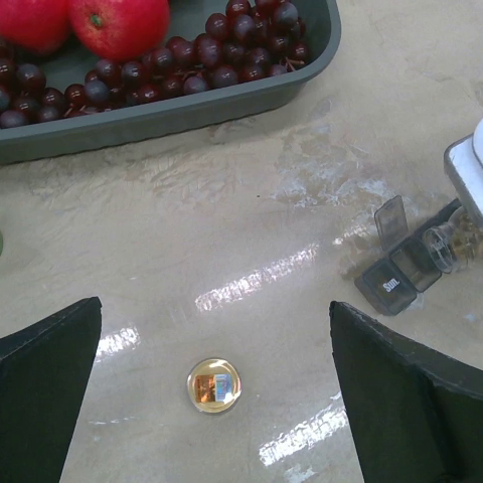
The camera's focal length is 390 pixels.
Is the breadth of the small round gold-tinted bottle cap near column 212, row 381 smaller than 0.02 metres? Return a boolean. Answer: false
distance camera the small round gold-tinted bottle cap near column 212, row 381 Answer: 274 millimetres
